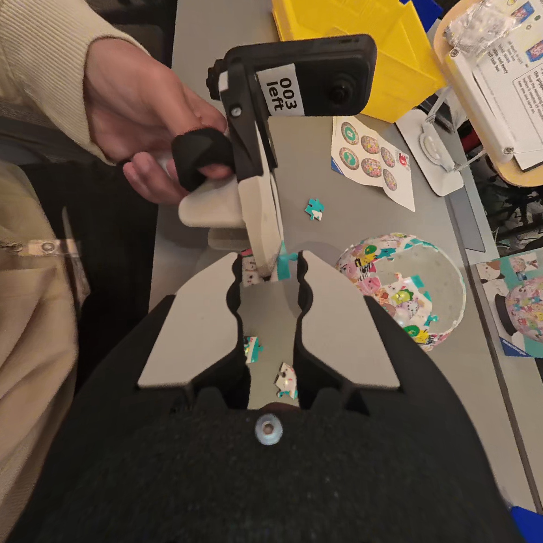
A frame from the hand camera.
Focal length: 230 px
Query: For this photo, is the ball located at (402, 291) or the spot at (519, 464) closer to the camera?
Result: ball located at (402, 291)
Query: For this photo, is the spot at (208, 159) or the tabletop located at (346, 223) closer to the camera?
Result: spot at (208, 159)
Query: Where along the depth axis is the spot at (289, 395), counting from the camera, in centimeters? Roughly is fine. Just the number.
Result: 24
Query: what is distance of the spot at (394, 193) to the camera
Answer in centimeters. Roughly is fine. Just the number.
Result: 44
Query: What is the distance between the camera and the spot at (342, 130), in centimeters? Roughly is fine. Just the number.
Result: 42
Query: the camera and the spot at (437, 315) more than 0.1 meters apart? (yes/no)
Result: Yes
